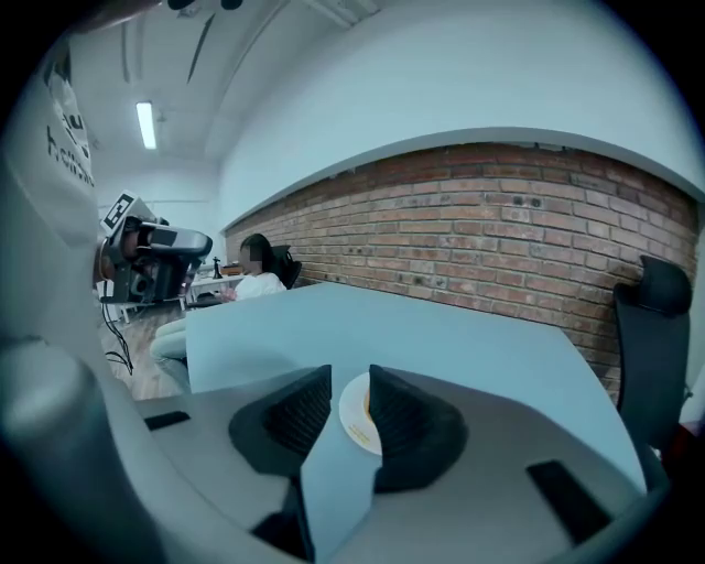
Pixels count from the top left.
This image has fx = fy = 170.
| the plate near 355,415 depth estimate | 199 mm |
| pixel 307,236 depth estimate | 1197 mm |
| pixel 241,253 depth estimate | 947 mm |
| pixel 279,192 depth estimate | 1164 mm |
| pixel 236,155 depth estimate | 1862 mm |
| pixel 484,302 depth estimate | 560 mm |
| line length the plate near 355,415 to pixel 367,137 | 968 mm |
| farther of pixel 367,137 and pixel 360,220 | pixel 360,220 |
